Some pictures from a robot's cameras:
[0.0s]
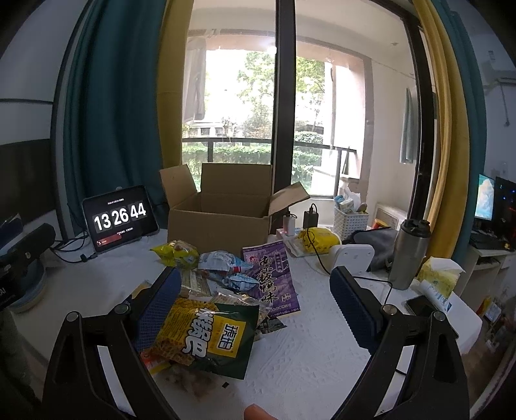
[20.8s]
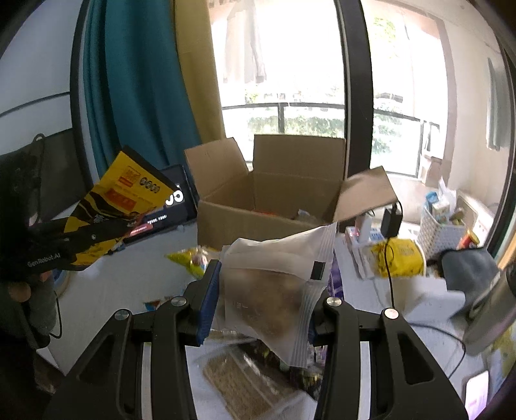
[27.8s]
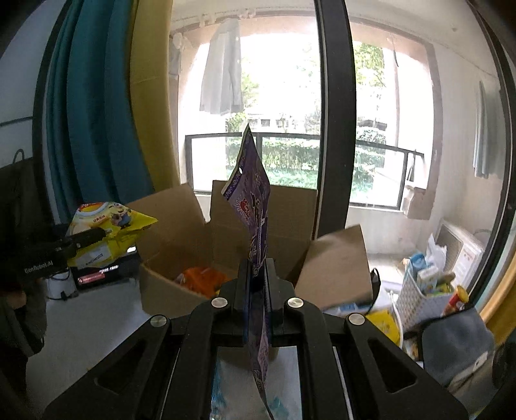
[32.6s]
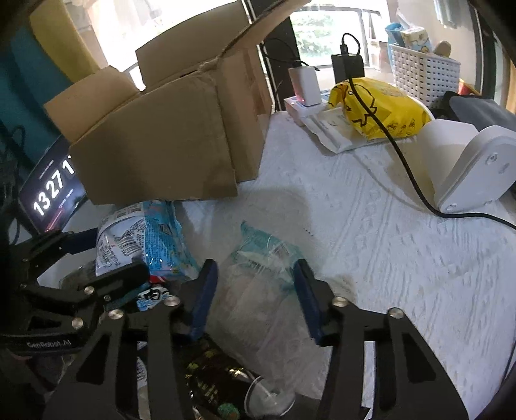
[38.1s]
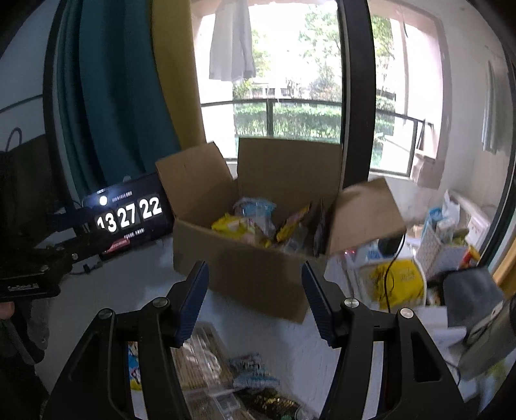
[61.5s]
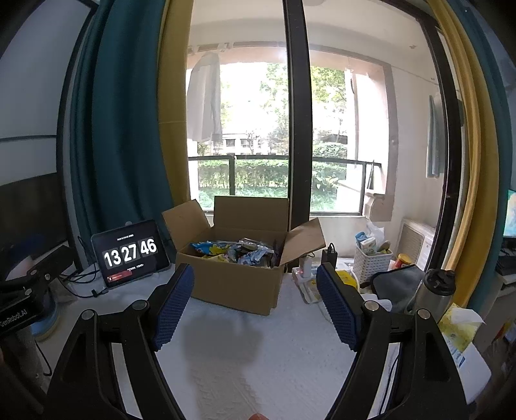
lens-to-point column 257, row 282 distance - 17.1 inches
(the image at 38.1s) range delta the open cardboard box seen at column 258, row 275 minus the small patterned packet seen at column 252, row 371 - 3.9 inches
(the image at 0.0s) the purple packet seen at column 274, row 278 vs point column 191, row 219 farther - Point column 191, row 219
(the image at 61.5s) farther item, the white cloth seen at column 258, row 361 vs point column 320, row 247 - Point column 320, row 247
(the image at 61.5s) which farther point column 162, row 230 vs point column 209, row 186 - Point column 209, row 186
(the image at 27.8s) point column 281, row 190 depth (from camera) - 17.4 inches
